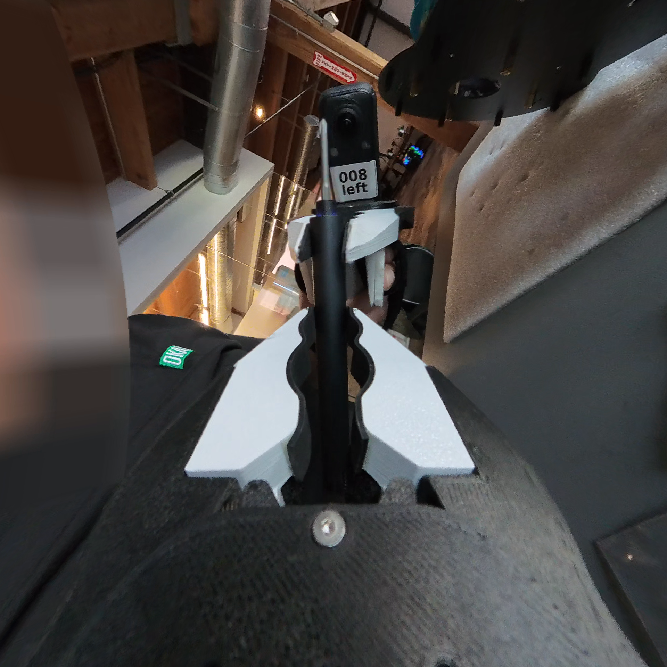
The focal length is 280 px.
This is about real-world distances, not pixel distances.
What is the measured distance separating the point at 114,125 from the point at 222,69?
105.6cm

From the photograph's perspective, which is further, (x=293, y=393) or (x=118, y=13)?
(x=118, y=13)

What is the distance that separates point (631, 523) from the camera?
0.09 m

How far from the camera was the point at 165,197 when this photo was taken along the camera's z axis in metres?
2.73

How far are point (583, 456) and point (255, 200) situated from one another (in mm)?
4510

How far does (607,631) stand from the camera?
0.04 m

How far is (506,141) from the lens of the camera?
30.9cm

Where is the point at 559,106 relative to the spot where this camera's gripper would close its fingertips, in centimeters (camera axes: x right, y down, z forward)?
(19.3, -17.9, 8.4)

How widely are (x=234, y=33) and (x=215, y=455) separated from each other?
10.386ft

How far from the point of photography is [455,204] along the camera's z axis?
1.271 ft

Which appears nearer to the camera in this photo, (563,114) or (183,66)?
(563,114)

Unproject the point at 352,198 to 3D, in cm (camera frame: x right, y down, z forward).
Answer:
(1.8, -12.5, 25.9)

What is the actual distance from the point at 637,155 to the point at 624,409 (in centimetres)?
13.5

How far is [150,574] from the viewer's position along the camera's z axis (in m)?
0.04

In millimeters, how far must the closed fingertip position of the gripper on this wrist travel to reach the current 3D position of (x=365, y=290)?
89

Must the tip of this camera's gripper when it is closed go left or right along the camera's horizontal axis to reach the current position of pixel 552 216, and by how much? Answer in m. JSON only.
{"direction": "right", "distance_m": 0.147}

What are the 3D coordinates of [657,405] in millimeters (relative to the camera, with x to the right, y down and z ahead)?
(114, 25, 99)

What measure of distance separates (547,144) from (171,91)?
407.0cm

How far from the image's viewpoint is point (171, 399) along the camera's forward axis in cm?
23.6

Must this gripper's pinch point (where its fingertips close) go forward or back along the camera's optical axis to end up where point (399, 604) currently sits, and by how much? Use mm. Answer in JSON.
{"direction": "back", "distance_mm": 111}

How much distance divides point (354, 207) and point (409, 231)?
480.8 centimetres

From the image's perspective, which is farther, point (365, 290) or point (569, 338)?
point (365, 290)

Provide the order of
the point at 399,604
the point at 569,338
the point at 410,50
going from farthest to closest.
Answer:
the point at 410,50, the point at 569,338, the point at 399,604

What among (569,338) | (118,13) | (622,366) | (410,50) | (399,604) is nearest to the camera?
(399,604)

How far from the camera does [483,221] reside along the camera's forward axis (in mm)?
278

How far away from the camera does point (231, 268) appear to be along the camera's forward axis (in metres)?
4.59

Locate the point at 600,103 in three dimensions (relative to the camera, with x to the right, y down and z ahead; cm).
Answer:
(18.0, -15.5, 18.8)
